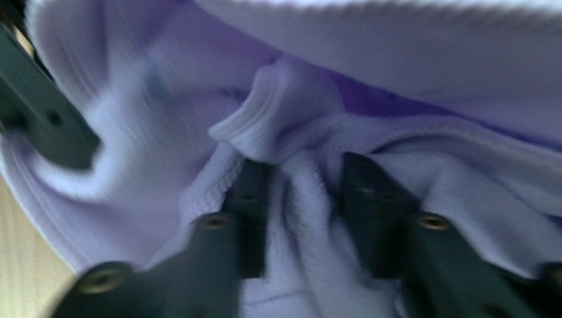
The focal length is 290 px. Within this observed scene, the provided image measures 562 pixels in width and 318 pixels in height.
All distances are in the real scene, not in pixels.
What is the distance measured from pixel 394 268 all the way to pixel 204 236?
0.051m

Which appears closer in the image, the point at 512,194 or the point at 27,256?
the point at 512,194

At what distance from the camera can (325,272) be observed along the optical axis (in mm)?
87

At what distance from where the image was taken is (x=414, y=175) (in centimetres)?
10.4

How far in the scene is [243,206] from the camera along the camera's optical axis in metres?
0.076

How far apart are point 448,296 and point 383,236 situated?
2.5 centimetres

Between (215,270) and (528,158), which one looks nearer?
(215,270)

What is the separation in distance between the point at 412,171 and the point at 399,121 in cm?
1.9

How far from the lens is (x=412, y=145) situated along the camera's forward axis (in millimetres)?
105

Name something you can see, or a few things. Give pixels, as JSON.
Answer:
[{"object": "cloth", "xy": [305, 192]}]

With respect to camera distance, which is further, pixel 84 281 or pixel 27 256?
pixel 27 256

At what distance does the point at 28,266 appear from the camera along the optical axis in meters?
0.147

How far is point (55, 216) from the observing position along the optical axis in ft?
0.374

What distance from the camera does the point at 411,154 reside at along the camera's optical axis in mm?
106

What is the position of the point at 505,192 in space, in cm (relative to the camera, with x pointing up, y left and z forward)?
(-1.2, -7.6, 9.7)

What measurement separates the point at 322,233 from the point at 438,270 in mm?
38

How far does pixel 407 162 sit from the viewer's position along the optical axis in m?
0.106

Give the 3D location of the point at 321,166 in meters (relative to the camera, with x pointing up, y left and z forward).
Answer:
(-0.003, -0.014, 0.102)
